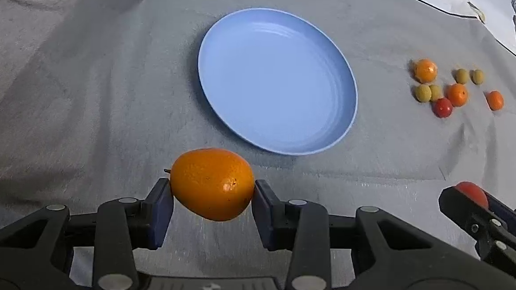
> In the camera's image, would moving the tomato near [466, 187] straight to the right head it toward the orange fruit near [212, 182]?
no
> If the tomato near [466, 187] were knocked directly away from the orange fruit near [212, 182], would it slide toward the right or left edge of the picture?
right
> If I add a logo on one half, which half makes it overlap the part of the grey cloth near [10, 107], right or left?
left
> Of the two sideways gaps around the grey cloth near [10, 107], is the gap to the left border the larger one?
no
